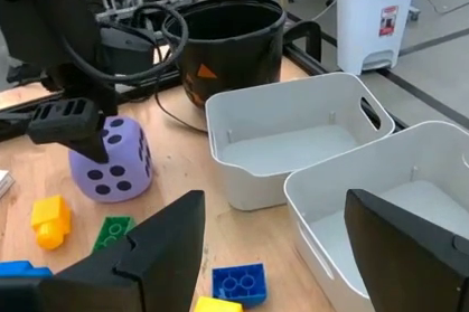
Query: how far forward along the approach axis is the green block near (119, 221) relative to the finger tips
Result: 0.243 metres
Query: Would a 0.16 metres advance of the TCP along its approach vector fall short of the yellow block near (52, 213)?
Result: yep
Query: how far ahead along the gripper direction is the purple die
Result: 0.279 metres
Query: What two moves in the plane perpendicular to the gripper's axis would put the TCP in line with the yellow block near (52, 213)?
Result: left: 0.219 metres, down: 0.159 metres
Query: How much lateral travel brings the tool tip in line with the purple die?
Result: left: 0.158 metres
